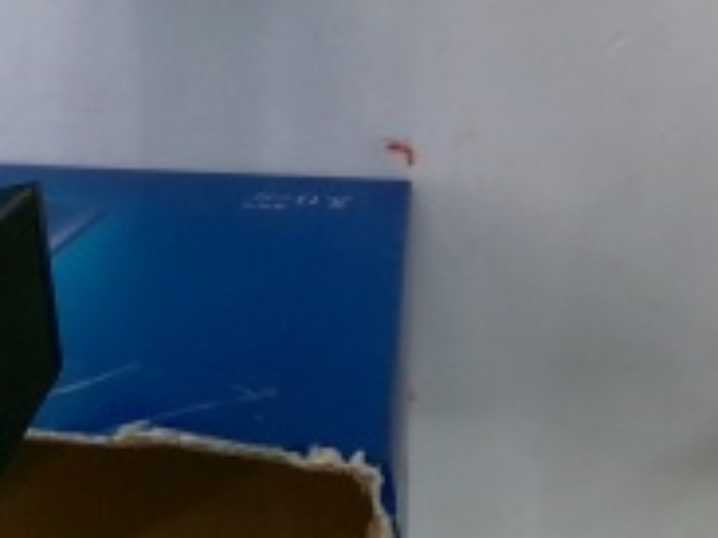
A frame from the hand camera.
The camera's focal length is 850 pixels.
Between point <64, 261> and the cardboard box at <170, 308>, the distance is 4.3 cm.
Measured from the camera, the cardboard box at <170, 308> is 19.7 cm away.
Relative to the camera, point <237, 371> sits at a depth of 17.2 cm.
